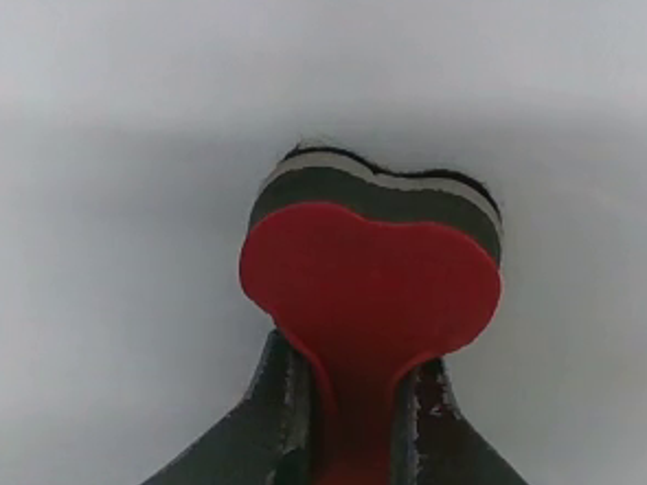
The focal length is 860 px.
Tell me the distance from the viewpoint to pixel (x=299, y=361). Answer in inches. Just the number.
5.0

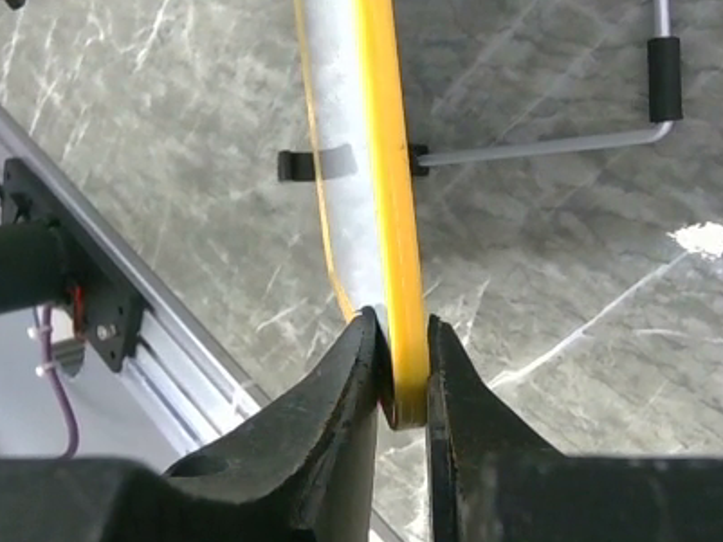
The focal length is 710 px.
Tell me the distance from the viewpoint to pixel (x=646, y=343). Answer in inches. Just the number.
9.6

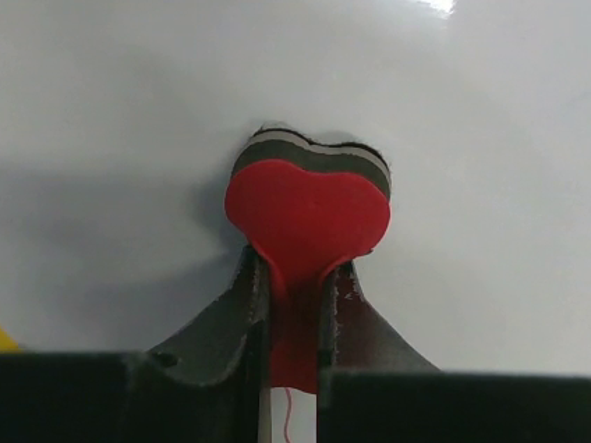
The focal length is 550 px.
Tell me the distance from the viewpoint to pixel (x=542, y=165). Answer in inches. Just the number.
6.4

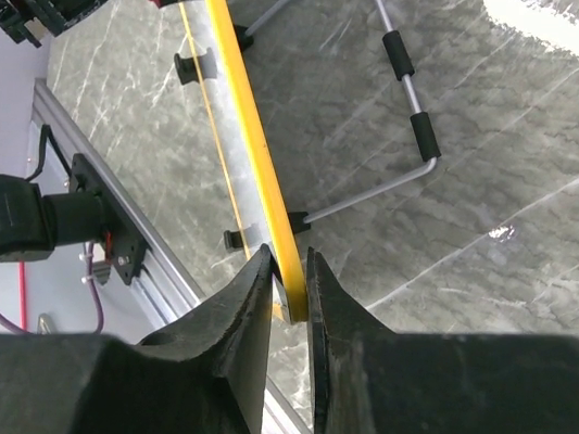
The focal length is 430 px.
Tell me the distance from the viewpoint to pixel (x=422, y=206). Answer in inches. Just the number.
9.6

